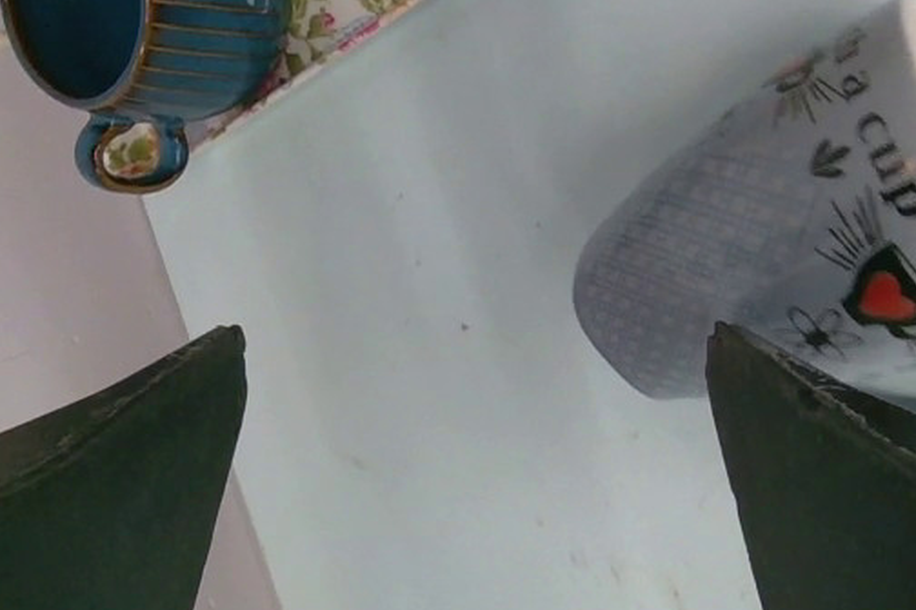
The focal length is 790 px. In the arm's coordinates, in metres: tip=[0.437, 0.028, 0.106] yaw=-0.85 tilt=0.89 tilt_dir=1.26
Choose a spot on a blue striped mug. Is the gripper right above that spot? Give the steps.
Blue striped mug: at (144, 4)
Where the gripper would land: (574, 305)
Offset right in the image: about -0.127 m
Offset up in the image: about 0.077 m
Image right, in the arm's axes = (cos(yaw), sin(yaw)) = (cos(-0.85), sin(-0.85)) = (0.660, -0.751)
Image up, in the arm's axes = (-sin(yaw), cos(yaw)) = (0.751, 0.660)
Move = offset right * image right + offset up * image up = -0.127 * (0.660, -0.751) + 0.077 * (0.751, 0.660) = (-0.026, 0.146) m
Target = tip + move = (0.437, 0.028) + (-0.026, 0.146) = (0.411, 0.174) m
Length of the move = sqrt((-0.026)^2 + 0.146^2) = 0.148 m
Lined up (within 0.02 m)? 0.148 >= 0.02, so no
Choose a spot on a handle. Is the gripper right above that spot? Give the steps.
Handle: at (149, 164)
Where the gripper would land: (574, 305)
Offset right in the image: about -0.180 m
Offset up in the image: about 0.030 m
Image right, in the arm's axes = (cos(yaw), sin(yaw)) = (cos(-0.85), sin(-0.85)) = (0.660, -0.751)
Image up, in the arm's axes = (-sin(yaw), cos(yaw)) = (0.751, 0.660)
Move = offset right * image right + offset up * image up = -0.180 * (0.660, -0.751) + 0.030 * (0.751, 0.660) = (-0.096, 0.155) m
Target = tip + move = (0.437, 0.028) + (-0.096, 0.155) = (0.341, 0.183) m
Length of the move = sqrt((-0.096)^2 + 0.155^2) = 0.182 m
Lined up (within 0.02 m)? 0.182 >= 0.02, so no
